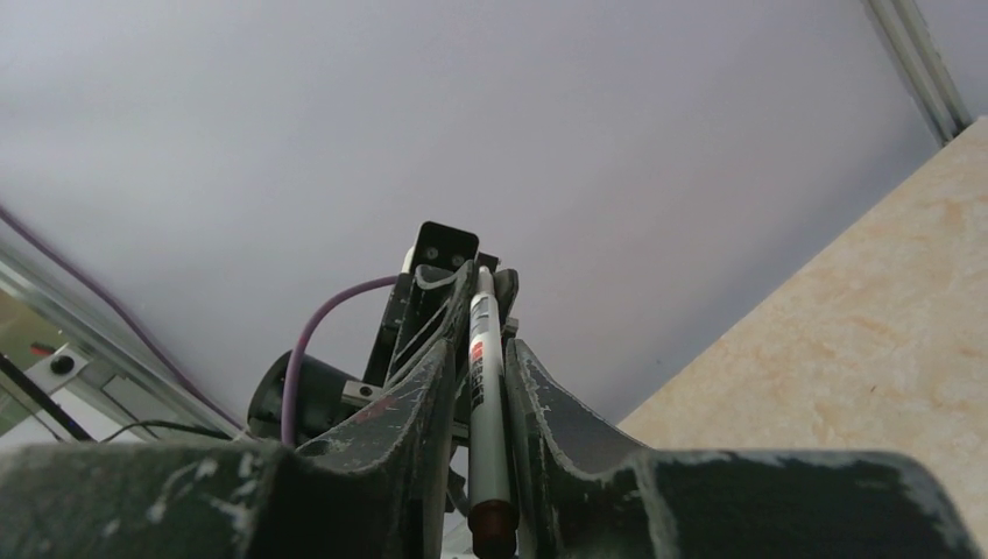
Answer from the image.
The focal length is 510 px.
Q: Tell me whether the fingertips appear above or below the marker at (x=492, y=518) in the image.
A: above
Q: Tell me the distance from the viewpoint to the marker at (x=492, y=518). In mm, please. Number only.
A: 92
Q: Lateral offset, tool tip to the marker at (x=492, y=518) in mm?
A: right 3
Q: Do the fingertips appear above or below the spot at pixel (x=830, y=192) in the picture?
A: below
